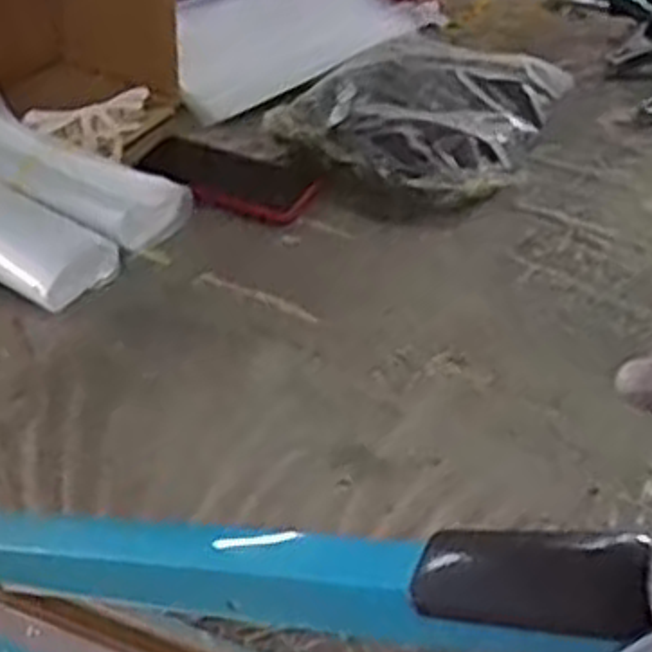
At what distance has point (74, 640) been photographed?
0.549 meters

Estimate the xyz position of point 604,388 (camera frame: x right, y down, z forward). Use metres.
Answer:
(0.203, 0.046, 0.839)

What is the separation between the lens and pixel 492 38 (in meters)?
1.372

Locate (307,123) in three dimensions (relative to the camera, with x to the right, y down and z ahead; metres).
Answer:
(-0.018, -0.190, 1.059)

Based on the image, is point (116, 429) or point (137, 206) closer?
point (116, 429)

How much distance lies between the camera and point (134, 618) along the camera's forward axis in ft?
1.797

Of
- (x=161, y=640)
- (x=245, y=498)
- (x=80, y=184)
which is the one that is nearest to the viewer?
(x=161, y=640)

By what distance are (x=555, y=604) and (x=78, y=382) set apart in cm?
48.2

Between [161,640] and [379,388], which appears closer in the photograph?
[161,640]

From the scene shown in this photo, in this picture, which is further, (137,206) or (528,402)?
(137,206)

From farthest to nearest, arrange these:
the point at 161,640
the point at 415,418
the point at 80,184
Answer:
the point at 80,184 > the point at 415,418 > the point at 161,640

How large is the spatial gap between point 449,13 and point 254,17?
0.881 ft

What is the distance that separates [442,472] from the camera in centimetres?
76.6

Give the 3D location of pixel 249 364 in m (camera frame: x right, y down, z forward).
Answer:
(-0.058, 0.030, 0.852)

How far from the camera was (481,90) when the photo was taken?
43.80 inches

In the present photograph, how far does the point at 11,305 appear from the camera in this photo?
2.884ft

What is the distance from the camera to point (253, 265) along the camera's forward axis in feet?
3.127

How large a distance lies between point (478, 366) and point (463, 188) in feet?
0.758

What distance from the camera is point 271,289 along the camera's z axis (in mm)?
934

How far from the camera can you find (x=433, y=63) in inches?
44.10

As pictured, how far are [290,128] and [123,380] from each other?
36.2 centimetres

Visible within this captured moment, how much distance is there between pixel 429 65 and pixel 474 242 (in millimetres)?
212

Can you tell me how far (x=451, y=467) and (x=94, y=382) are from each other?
0.263 meters
